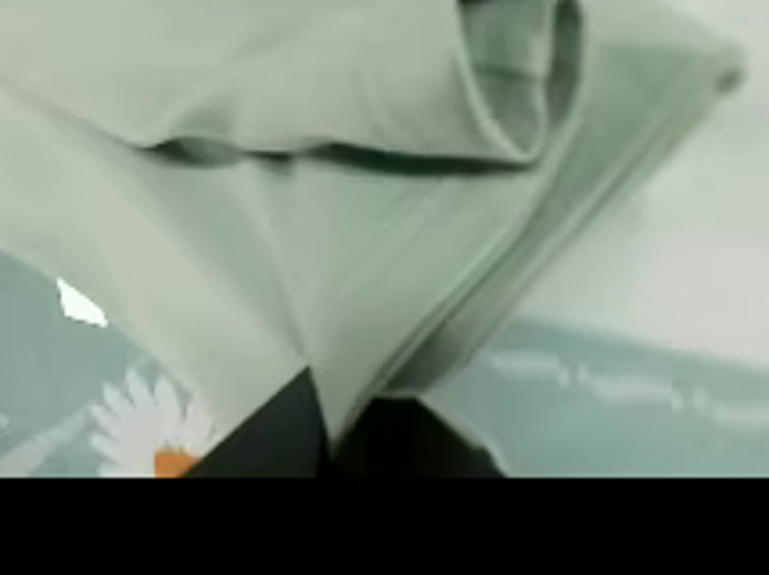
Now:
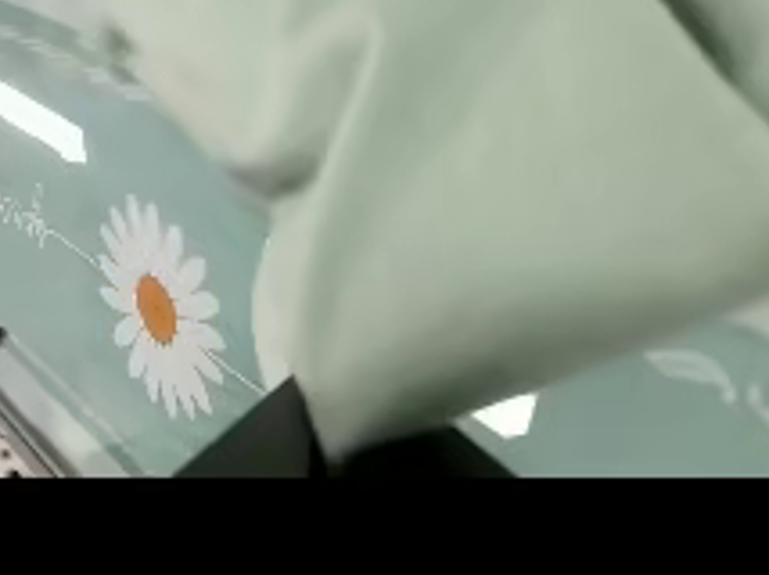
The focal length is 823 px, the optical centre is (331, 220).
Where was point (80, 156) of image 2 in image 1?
out of view
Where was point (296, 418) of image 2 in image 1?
on the gripper
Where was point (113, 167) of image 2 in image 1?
out of view
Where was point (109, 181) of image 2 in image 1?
out of view
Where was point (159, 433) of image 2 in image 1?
out of view
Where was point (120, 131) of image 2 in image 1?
out of view
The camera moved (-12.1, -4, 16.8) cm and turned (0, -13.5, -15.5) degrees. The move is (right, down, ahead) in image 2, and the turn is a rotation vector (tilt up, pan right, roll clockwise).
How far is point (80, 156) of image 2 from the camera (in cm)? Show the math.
Match in image 1: out of view, so can't triangulate
Depth by eye ≈ 49.4 cm
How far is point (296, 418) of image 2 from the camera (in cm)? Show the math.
Match in image 1: it moves with the camera, so can't triangulate
Depth by eye ≈ 15.6 cm
